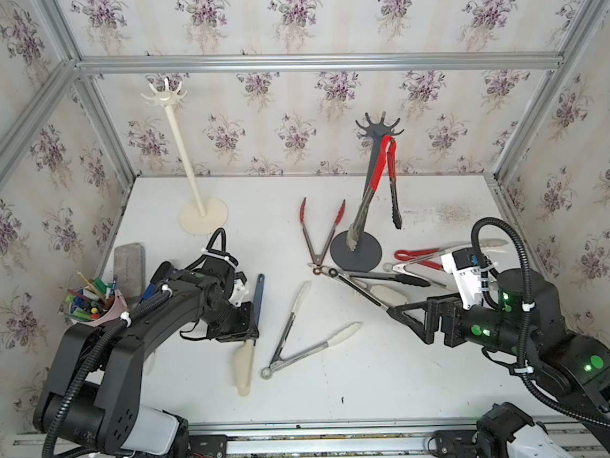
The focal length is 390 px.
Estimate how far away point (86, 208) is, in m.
1.041
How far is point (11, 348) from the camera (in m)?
0.771
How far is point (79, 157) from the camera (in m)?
1.010
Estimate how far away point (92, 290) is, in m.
0.853
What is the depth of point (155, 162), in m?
1.228
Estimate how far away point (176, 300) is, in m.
0.584
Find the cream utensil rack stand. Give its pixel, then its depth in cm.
(199, 215), 112.1 cm
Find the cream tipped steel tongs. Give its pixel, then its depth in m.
(277, 361), 0.848 m
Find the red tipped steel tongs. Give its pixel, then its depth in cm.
(317, 257), 102.5 cm
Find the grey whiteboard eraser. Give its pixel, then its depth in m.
(128, 260), 0.996 m
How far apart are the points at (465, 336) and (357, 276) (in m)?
0.399
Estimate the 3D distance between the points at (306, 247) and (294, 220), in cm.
9.9
